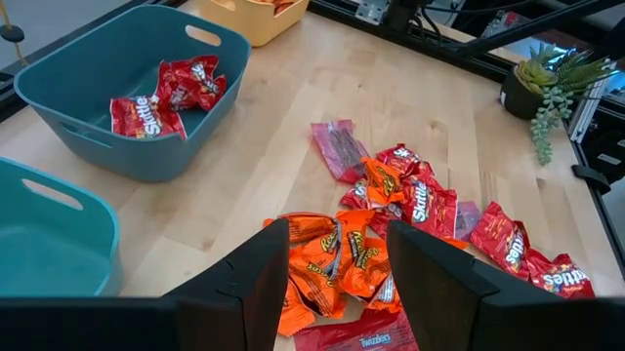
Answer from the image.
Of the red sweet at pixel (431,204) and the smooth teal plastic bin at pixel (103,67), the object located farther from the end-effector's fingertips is the smooth teal plastic bin.
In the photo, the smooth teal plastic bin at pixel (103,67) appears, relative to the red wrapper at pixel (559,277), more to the left.
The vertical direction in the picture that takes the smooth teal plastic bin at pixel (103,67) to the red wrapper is down.
